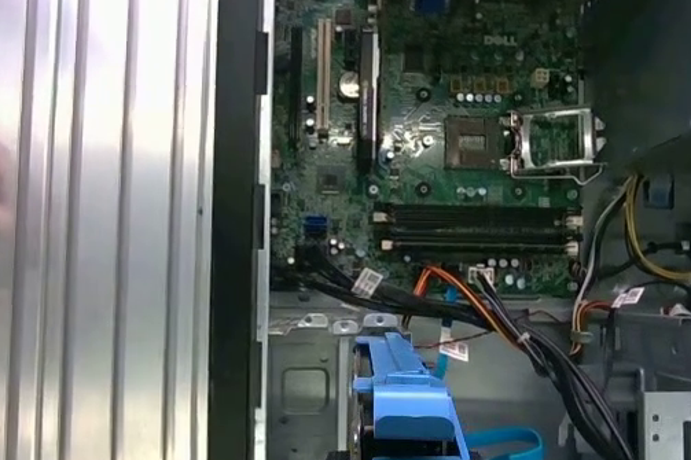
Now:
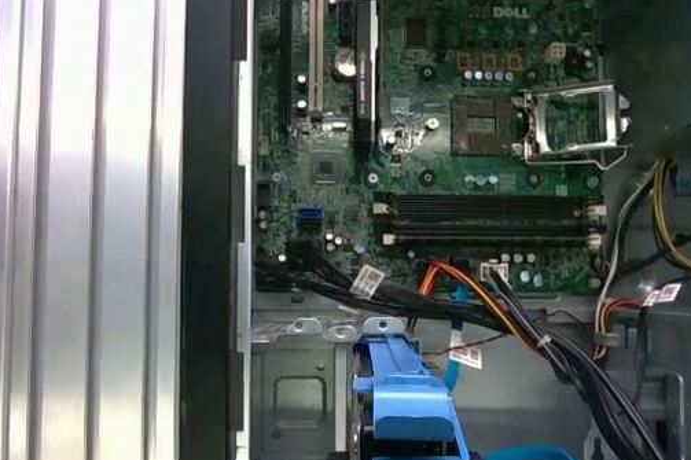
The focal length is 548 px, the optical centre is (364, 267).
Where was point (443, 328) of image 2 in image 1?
[434, 325]
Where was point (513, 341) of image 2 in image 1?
[496, 337]
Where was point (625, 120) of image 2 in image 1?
[601, 140]
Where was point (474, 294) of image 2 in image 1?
[462, 295]
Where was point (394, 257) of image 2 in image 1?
[392, 261]
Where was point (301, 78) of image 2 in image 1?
[310, 99]
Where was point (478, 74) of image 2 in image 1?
[470, 97]
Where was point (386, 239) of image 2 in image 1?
[385, 245]
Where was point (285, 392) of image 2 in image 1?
[291, 381]
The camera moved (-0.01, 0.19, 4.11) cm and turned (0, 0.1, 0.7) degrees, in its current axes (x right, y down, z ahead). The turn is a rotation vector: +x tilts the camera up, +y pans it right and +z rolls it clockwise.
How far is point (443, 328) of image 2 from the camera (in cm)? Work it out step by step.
Same point in image 1: (434, 325)
Lens distortion: small
Corrected for the turn = (434, 325) rotated by (0, -0.1, -0.7) degrees = (434, 324)
Shift in x = 434 - 443 = -9 px, too small to triangulate
Depth by eye ~ 33.6 cm
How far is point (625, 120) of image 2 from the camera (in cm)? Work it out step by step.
Same point in image 1: (601, 140)
Lens distortion: small
Corrected for the turn = (601, 140) rotated by (0, -0.1, -0.7) degrees = (598, 137)
Shift in x = 598 - 625 = -27 px
Pixels from centre = 598 - 364 = 234 px
Depth = (focal length * move right - pixels from centre * move ahead) / shift = (548 * (-0.01) - 234 * 4.11) / (-27) = (-5.48 - 961.74) / (-27) = -967.22 / (-27) = 35.8 cm
